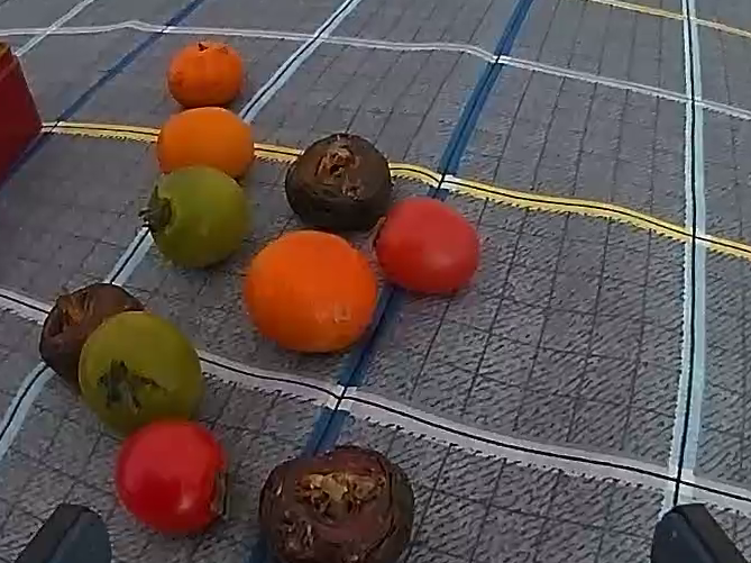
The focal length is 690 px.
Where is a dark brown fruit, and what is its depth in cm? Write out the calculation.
Location: (338, 514)
Endpoints: (264, 534), (413, 501)
Span in the image = √((413 - 264)² + (534 - 501)²) = 153 px
Physical span ≈ 3.8 cm
Distance from the camera = focal length × physical span / span in the image = 690 × 3.8 / 153 = 17.1 cm
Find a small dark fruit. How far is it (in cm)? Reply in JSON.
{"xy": [89, 306], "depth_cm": 21.0}
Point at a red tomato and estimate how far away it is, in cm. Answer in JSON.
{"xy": [170, 468], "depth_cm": 16.8}
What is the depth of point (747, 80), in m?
0.33
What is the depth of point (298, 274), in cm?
20.2
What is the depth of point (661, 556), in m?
0.10
